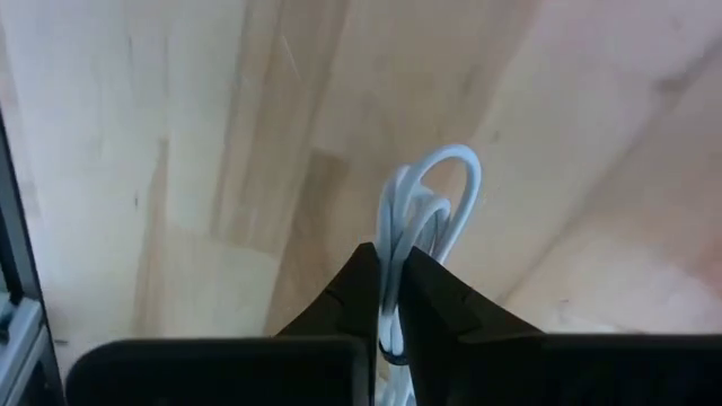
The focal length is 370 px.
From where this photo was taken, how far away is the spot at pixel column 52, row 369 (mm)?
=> approximately 188 millimeters
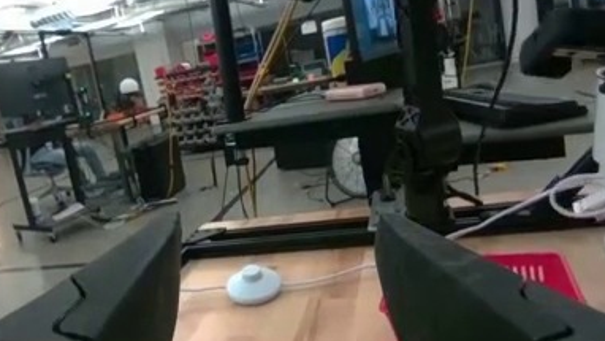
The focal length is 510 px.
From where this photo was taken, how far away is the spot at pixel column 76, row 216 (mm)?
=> approximately 3604 millimeters
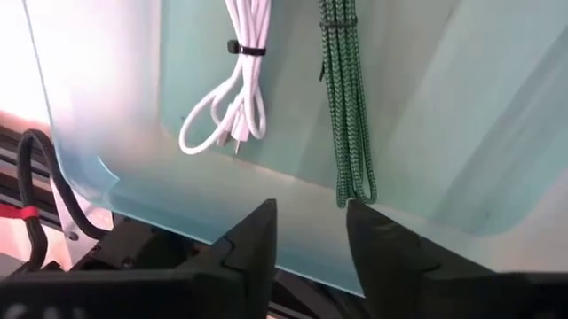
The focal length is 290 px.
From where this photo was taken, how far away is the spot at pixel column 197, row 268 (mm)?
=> approximately 58 millimeters
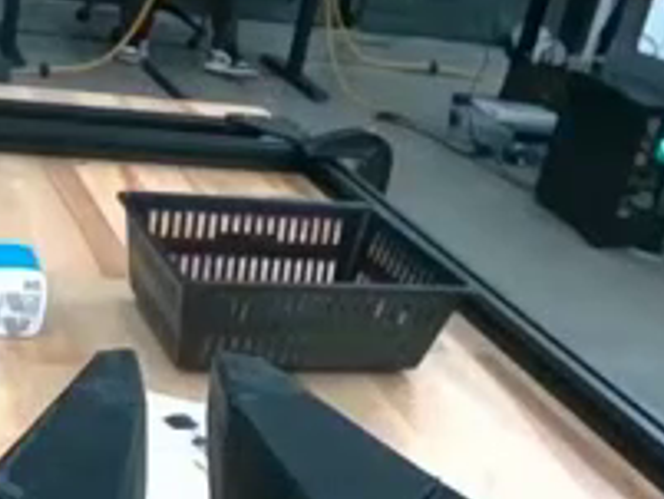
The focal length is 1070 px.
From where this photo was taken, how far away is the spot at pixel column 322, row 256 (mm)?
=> approximately 619 millimeters
